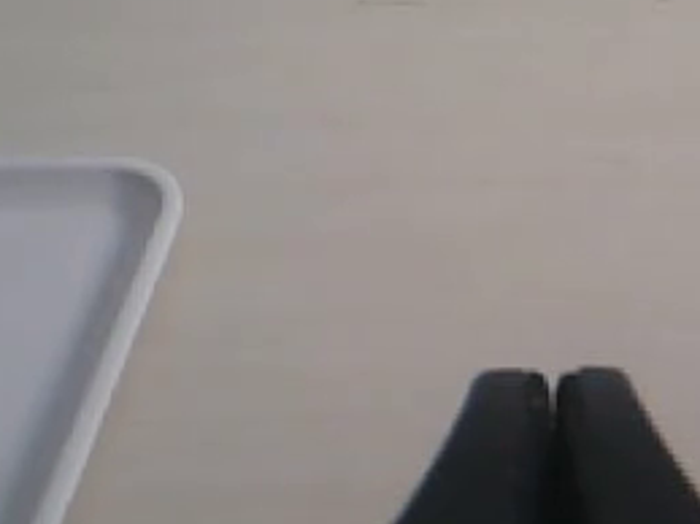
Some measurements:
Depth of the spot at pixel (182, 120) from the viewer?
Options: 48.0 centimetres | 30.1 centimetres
48.0 centimetres
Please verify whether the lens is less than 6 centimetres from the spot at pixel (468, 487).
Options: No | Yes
No
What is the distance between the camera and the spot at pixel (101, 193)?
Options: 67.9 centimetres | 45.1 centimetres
45.1 centimetres
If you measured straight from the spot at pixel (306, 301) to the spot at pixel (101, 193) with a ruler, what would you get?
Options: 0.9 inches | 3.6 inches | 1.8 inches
3.6 inches
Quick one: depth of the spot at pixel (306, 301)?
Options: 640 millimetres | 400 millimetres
400 millimetres
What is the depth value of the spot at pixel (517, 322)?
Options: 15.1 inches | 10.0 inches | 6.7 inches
15.1 inches
